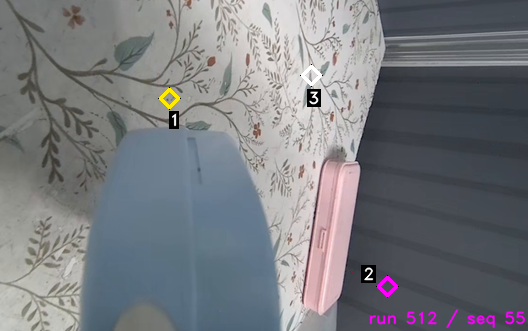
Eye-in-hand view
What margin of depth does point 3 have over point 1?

19.8 centimetres

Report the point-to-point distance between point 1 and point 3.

23.6 centimetres

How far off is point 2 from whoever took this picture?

58.8 centimetres

